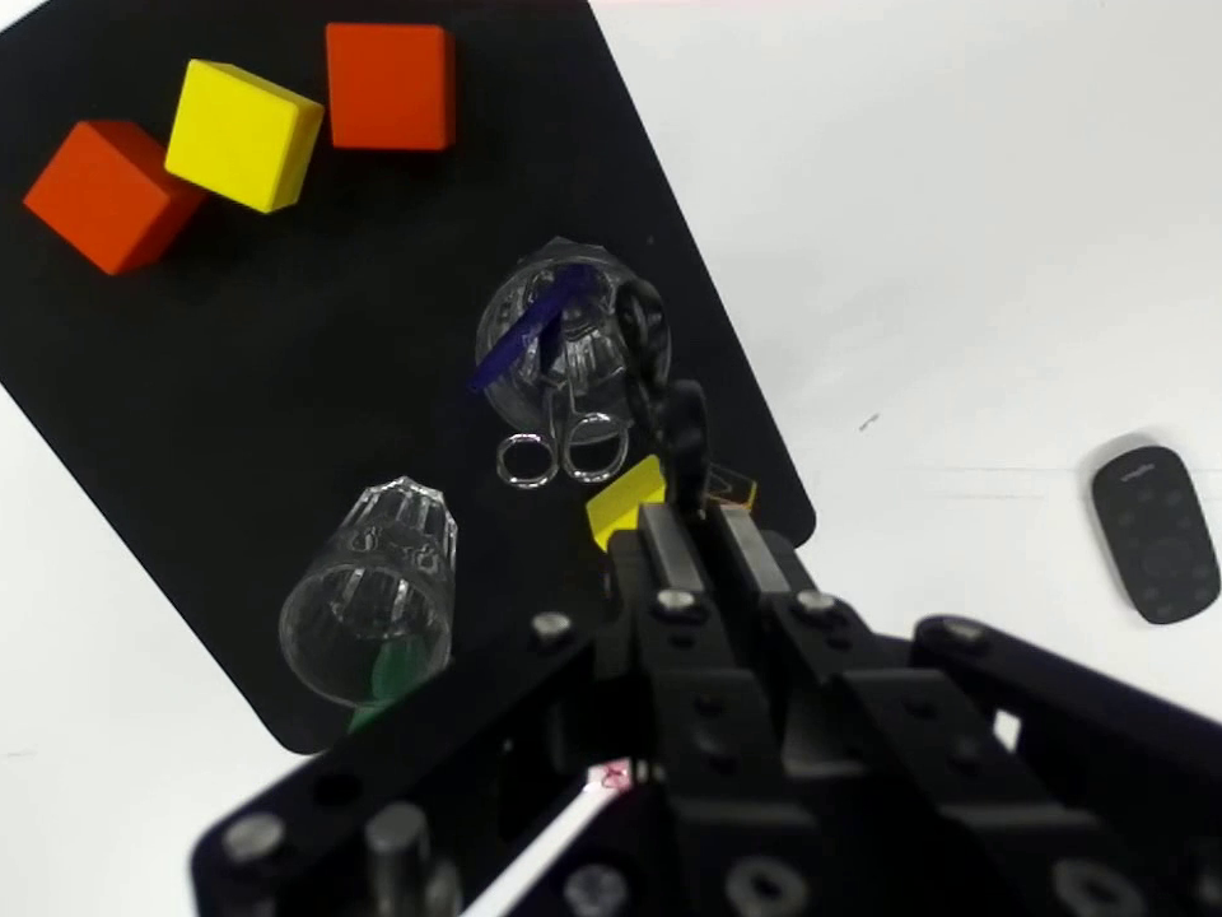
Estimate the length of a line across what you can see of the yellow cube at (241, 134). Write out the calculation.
Real span: about 5.4 cm
Opposite edges: (218, 194), (264, 79)
Span in pixels = sqrt((264 - 218)^2 + (194 - 79)^2) = 124 px
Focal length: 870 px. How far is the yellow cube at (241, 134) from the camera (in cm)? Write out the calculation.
Distance = focal length * real span / span in pixels = 870 * 5.4 / 124 = 37.9 cm
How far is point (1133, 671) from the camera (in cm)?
53.8
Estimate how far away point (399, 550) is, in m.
0.414
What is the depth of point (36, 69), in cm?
42.4
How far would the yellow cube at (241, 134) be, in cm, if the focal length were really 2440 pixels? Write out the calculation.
Distance = focal length * real span / span in pixels = 2440 * 5.4 / 124 = 106.3 cm
